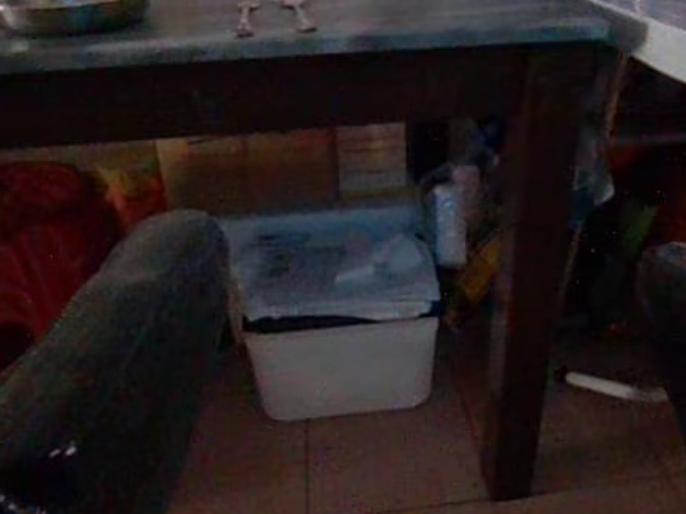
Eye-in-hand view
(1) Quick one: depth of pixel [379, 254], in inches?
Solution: 42.0 in
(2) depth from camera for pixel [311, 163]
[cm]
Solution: 114.8 cm
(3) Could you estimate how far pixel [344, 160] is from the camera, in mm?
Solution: 1183 mm
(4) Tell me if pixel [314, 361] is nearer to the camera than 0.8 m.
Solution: nope
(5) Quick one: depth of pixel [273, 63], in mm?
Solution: 581 mm
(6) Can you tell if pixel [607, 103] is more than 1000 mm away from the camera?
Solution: nope
